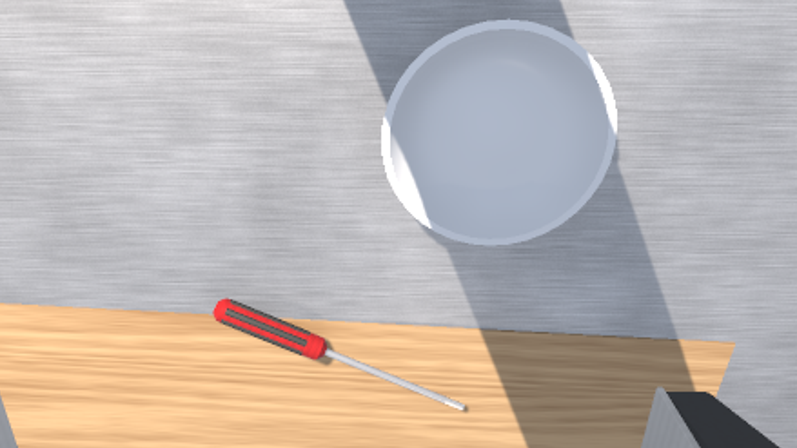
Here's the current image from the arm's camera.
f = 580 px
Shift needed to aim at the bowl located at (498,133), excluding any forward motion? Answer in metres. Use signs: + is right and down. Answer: 0.05, 0.00
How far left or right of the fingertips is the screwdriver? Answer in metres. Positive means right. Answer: -0.03
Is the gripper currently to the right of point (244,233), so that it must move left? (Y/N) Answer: Y.
